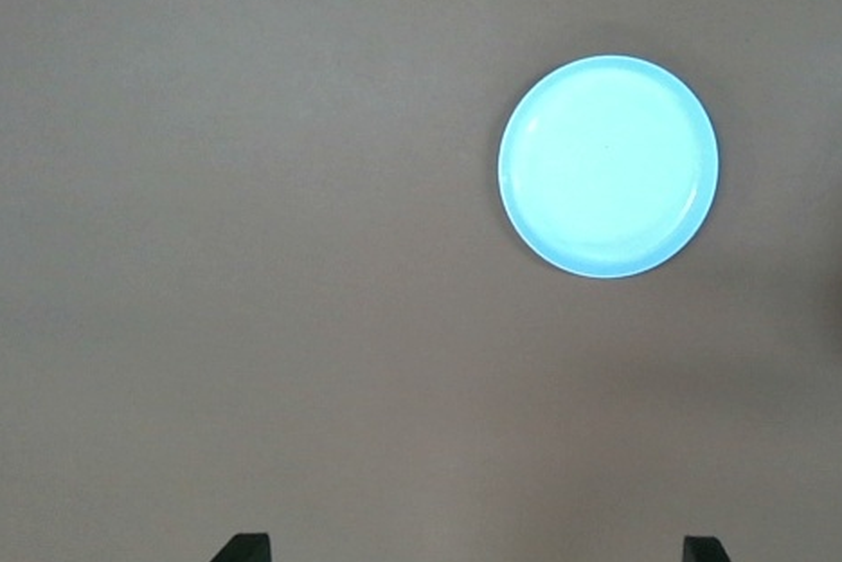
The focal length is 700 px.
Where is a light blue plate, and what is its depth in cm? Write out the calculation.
Location: (609, 152)
Opposite edges: (608, 56), (608, 276)
Apparent span = 276 - 56 = 220 px
Actual span ≈ 18.5 cm
Depth = focal length · actual span / apparent span = 700 · 18.5 / 220 = 58.9 cm
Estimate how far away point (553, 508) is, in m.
0.684
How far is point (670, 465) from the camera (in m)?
0.669
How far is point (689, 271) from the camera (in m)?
0.628
